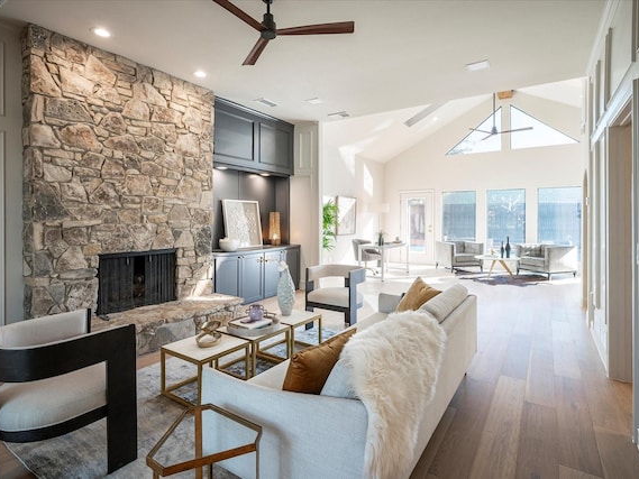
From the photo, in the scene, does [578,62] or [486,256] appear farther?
[486,256]

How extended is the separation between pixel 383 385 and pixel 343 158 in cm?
799

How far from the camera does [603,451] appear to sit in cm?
207

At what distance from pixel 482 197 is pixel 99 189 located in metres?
9.28

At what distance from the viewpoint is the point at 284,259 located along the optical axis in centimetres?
616

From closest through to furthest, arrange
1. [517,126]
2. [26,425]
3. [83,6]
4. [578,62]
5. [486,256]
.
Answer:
[26,425], [83,6], [578,62], [486,256], [517,126]

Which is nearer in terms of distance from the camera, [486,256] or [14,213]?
[14,213]

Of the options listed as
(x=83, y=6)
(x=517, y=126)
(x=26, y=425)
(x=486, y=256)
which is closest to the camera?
(x=26, y=425)

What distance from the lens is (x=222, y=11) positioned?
2.99m

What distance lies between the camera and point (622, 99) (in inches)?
98.0

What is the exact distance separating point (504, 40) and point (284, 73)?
7.56ft

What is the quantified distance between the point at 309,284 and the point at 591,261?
3.42 meters

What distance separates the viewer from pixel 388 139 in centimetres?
967

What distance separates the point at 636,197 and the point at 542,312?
11.7 ft

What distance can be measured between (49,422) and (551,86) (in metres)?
10.1

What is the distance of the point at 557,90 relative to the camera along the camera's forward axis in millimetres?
8356

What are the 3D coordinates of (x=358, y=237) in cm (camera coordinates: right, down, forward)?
(104, -6, 975)

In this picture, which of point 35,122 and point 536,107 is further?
point 536,107

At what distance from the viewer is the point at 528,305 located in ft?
18.3

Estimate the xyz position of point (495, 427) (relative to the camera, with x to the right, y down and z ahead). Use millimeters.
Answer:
(1081, 1159, 2280)

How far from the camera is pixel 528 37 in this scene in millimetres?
3515

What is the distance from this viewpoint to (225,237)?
219 inches

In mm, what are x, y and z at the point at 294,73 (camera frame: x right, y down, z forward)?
(-293, -1951, 4290)
